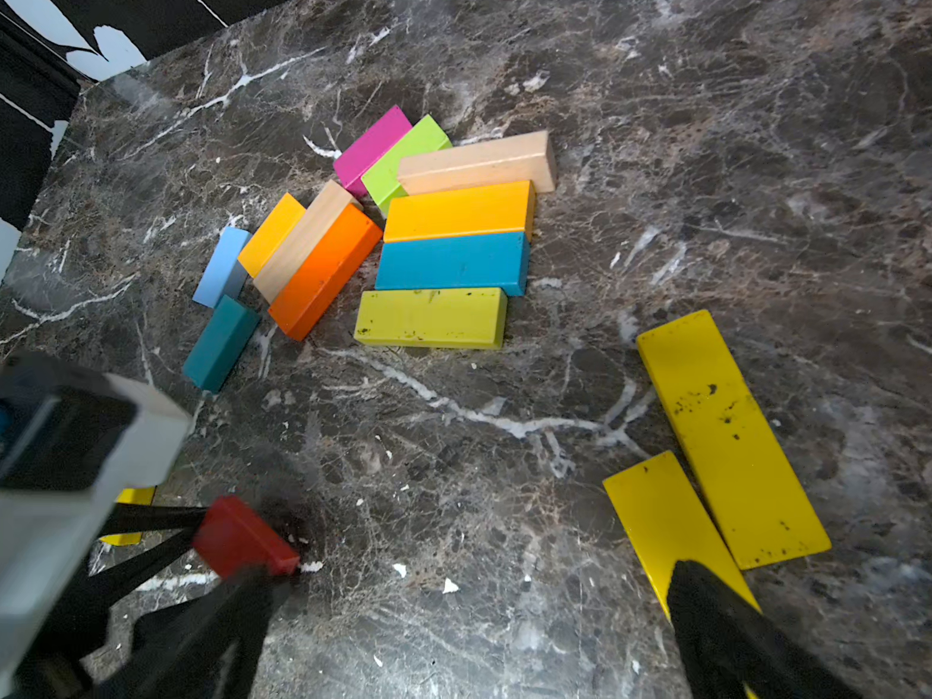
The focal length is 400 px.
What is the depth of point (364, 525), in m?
0.219
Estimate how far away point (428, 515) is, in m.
0.207
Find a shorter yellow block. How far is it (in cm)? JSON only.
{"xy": [662, 522], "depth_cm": 15.6}
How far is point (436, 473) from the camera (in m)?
0.211
